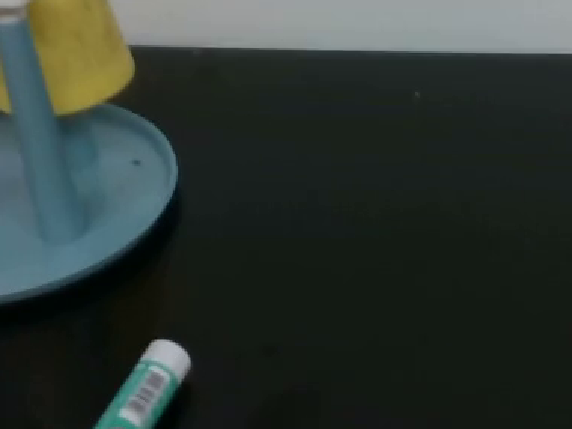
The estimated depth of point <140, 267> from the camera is 464 mm.
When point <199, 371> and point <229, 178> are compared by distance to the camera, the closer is point <199, 371>.
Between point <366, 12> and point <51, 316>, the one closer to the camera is point <51, 316>.
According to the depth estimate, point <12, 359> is 416 mm from the camera.
